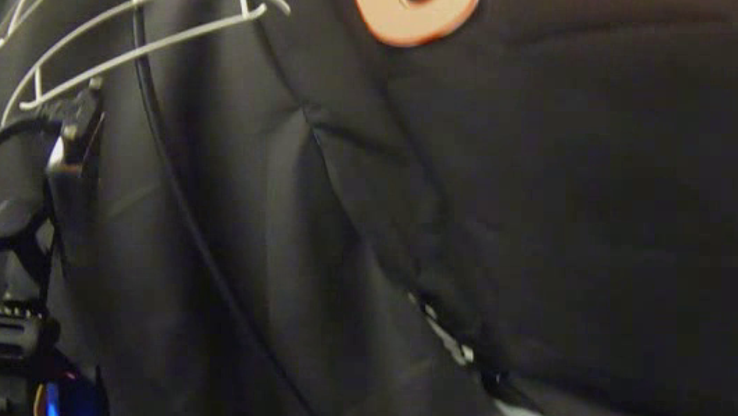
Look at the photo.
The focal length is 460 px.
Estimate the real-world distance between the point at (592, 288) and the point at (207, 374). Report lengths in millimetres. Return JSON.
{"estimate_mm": 841}
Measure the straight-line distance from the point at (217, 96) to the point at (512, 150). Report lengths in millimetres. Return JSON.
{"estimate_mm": 673}
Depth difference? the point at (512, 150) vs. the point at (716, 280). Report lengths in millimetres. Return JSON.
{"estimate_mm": 207}
